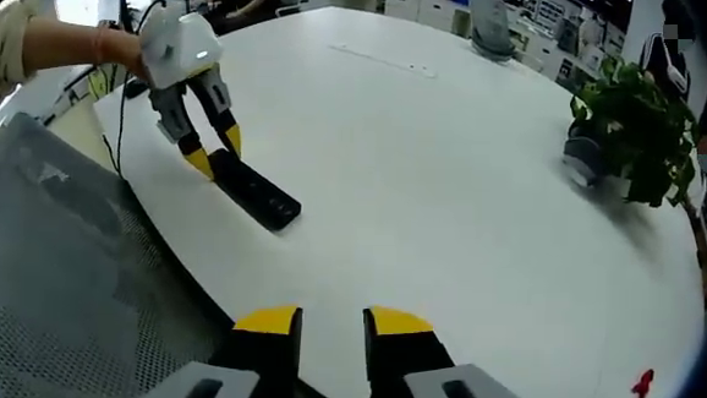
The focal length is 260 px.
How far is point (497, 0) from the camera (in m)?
1.02
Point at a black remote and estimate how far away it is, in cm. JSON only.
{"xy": [274, 208], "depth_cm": 26.8}
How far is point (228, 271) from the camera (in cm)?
23.3
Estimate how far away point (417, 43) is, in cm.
69.5
